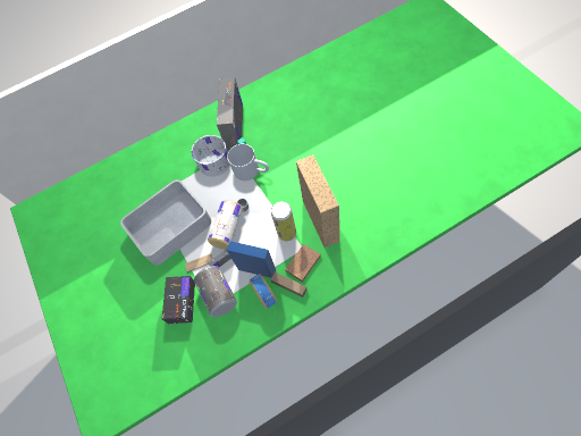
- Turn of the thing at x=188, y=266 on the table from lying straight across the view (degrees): 21
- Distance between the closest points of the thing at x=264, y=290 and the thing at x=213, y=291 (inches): 1.9
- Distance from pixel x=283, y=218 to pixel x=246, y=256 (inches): 5.1
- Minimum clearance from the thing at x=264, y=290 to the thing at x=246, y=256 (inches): 0.4
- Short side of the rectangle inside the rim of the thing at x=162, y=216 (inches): 5.6
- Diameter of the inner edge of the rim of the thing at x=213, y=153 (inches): 3.8
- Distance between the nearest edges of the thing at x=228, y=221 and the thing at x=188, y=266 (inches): 0.8
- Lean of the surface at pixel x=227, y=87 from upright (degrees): 89
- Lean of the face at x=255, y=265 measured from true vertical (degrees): 0
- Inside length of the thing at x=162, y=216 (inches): 7.6
